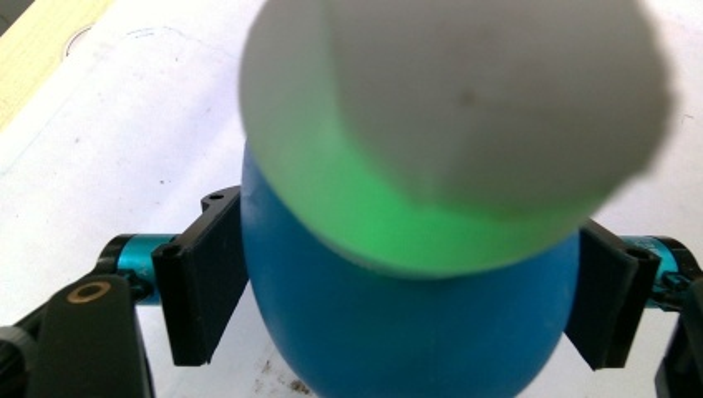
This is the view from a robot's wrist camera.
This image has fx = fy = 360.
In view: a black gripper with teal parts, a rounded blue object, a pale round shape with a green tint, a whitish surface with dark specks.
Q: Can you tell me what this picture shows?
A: A rounded blue object with a pale, green-tinted round top sits between two black gripper fingers above a whitish, lightly marked surface.
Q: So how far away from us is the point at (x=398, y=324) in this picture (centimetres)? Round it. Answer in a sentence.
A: Its depth is about 7 cm.
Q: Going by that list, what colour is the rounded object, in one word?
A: Blue
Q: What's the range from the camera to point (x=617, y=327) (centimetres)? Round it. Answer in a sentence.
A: The camera is 7 cm from point (x=617, y=327).
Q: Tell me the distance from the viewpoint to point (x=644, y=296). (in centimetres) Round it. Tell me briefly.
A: Roughly 7 cm from the viewpoint.
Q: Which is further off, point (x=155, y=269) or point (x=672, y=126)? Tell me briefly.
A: Looks like point (x=672, y=126).
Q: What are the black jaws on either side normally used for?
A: Gripping and holding objects
